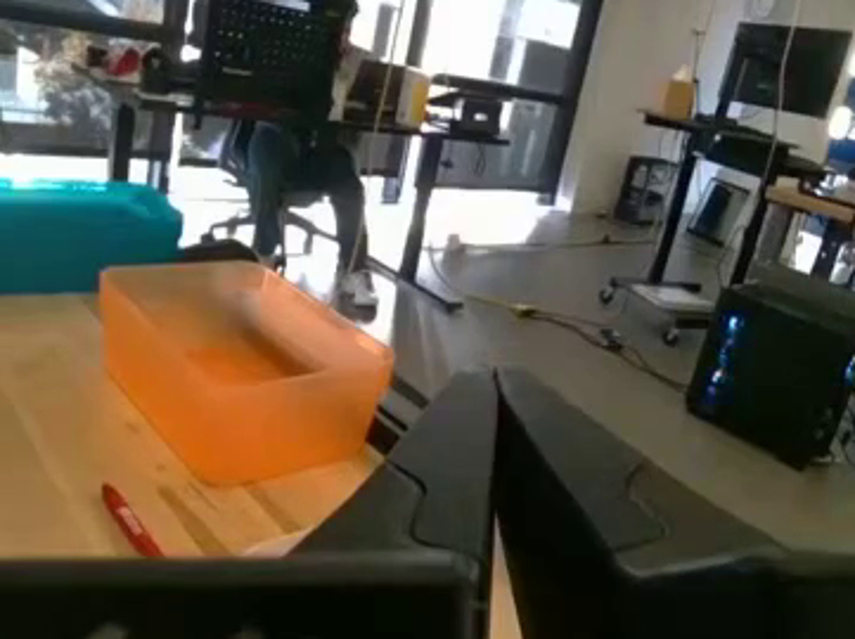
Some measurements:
Q: How far should the fingers shift up or down, in the wrist frame, to be in line with the red crayon at (x=119, y=510)? No need to be exact. Reply in plain English.
A: In end-effector coordinates, the vertical delta from the gripper's pointing axis to the red crayon at (x=119, y=510) is 195 millimeters down.
Q: Give the lateral move that would center the gripper on the red crayon at (x=119, y=510). No need to be exact. Reply in plain English.
A: The lateral shift required before the jaws line up with the red crayon at (x=119, y=510) is 166 millimeters left.
Q: How far away from the viewer does the red crayon at (x=119, y=510) sit? No need to be exact. Reply in plain English.
A: The z-distance from the camera to the red crayon at (x=119, y=510) is 383 millimeters.
